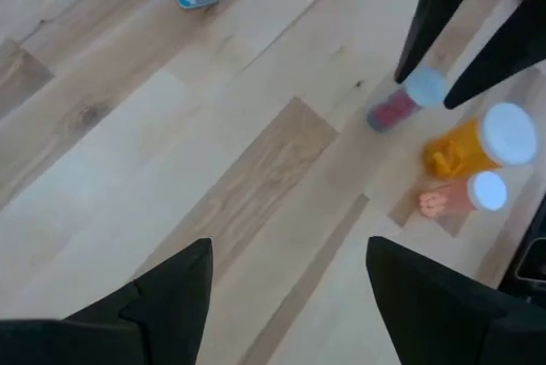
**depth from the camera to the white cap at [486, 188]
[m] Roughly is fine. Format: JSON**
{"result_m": 0.22}

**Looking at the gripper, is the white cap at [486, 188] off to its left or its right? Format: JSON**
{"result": "right"}

